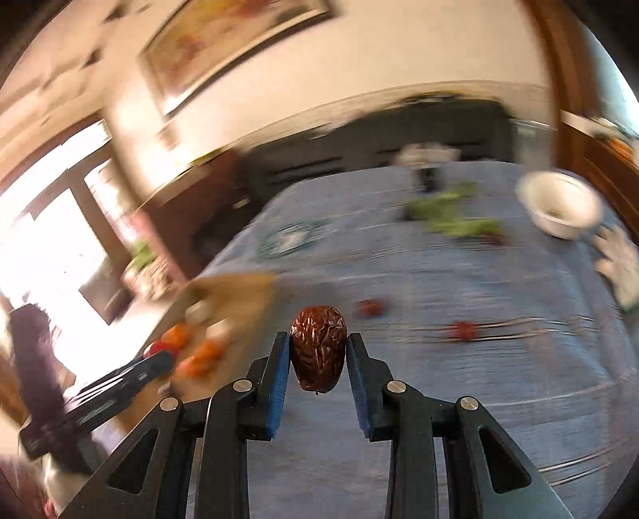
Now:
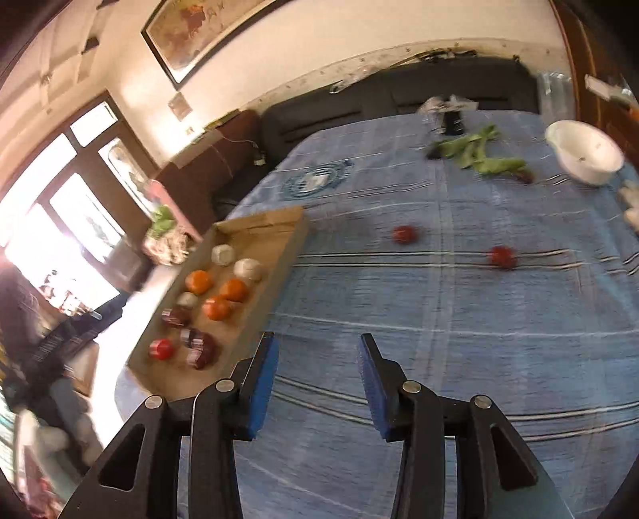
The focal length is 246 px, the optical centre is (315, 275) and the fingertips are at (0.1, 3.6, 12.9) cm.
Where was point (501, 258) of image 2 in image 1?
[461, 331]
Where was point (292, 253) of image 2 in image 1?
[263, 319]
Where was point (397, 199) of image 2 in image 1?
[367, 268]
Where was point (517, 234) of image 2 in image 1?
[481, 304]
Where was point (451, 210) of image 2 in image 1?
[417, 281]
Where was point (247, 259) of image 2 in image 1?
[221, 322]
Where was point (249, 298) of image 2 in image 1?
[225, 358]
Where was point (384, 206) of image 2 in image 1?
[353, 276]
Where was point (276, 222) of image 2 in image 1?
[249, 286]
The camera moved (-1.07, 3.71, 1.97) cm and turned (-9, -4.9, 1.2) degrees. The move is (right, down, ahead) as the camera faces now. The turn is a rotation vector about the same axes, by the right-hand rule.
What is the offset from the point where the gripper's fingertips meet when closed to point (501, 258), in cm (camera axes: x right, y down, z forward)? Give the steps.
Same point in image 1: (461, 331)
Lens distortion: too large to triangulate
Depth ≈ 17.7 cm
Right of the camera ≈ 16.9 cm
Down from the camera ≈ -1.6 cm
From the fingertips = (right, down, depth) - fingertips = (16.9, -1.6, 17.7) - (0.1, 3.6, 12.9) = (16.8, -5.2, 4.8) cm
Is that point where the fingertips would close? no
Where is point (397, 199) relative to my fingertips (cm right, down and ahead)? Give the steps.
Same point in image 1: (367, 268)
Lens distortion: too large to triangulate
Depth ≈ 30.9 cm
Right of the camera ≈ 11.1 cm
Down from the camera ≈ -10.3 cm
From the fingertips = (right, down, depth) - fingertips = (11.1, -10.3, 30.9) - (0.1, 3.6, 12.9) = (11.0, -13.9, 18.0) cm
Is that point where the fingertips would close? no
